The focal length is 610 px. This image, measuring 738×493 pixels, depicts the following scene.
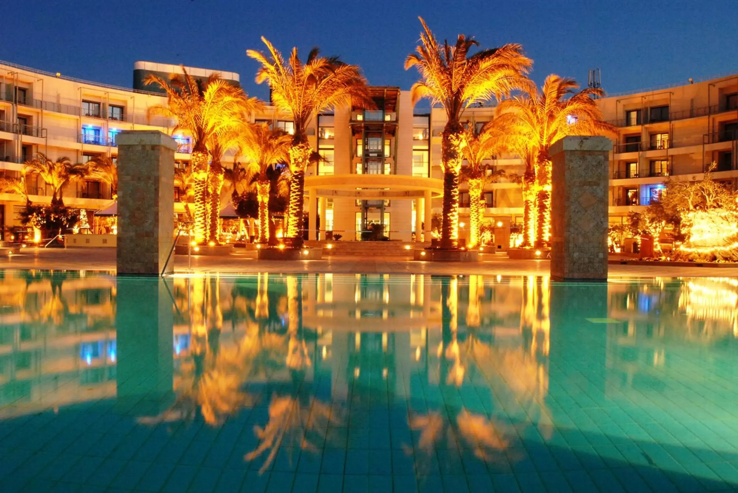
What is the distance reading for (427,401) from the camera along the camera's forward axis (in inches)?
161

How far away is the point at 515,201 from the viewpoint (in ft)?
196

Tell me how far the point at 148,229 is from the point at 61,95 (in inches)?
1864

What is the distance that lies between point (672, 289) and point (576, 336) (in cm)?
732

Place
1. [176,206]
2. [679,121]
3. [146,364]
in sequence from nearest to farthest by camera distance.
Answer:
1. [146,364]
2. [679,121]
3. [176,206]

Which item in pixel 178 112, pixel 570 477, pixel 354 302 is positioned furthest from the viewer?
pixel 178 112

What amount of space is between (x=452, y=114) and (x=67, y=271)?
577 inches

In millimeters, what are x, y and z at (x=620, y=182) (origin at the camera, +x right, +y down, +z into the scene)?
(22095, -5586, 53688)

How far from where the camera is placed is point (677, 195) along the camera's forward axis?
2895 centimetres

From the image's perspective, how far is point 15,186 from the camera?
46938mm

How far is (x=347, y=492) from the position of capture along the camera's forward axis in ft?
8.90

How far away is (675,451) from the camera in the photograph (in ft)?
10.6

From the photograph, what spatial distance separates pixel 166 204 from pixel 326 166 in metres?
38.3

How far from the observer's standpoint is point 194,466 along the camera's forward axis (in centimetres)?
294

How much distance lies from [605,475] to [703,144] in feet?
173

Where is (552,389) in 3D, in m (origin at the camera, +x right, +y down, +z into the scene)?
(1.33, 1.04, 4.45)

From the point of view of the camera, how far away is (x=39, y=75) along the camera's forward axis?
52281mm

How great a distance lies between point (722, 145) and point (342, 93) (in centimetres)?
3638

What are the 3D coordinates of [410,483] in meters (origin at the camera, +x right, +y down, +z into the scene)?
(0.19, 1.09, 2.81)

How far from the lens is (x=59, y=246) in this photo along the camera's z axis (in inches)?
1542

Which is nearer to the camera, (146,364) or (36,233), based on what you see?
(146,364)

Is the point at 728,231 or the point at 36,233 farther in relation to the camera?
the point at 36,233

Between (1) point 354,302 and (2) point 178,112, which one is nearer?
(1) point 354,302
